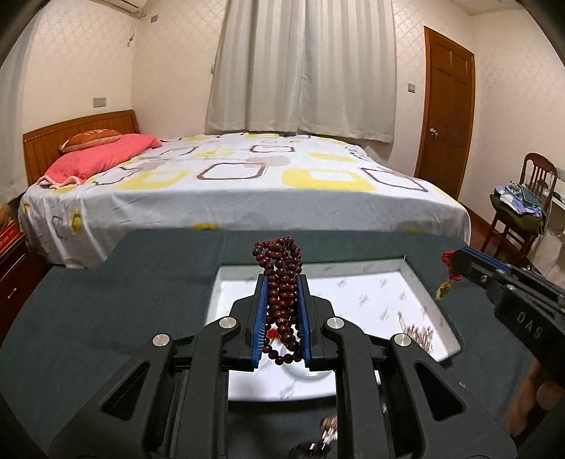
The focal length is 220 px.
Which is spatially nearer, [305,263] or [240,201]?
[305,263]

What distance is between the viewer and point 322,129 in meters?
1.676

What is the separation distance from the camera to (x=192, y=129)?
173.2 cm

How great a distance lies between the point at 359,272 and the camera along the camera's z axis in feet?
1.166

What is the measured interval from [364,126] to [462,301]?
68.85 inches

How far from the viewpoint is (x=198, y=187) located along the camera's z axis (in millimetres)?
553

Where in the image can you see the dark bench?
[88, 318]

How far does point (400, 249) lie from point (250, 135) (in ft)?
5.040

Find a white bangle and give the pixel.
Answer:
(311, 376)

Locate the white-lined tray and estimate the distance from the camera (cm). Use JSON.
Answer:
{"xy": [376, 300], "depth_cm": 30.7}

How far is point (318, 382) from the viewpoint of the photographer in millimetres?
197

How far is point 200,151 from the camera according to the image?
3.453ft

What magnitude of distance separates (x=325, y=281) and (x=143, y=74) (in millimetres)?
2375

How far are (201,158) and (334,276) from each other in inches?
31.23

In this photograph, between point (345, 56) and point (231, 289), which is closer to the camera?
point (231, 289)

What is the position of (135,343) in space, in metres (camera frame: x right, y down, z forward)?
(-0.198, 0.155, 0.213)

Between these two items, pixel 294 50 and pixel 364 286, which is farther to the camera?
pixel 294 50

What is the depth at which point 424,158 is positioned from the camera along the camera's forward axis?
6.025 feet

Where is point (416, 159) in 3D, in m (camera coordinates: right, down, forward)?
(1.380, -0.717, 1.873)

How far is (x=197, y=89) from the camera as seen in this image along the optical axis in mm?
1554
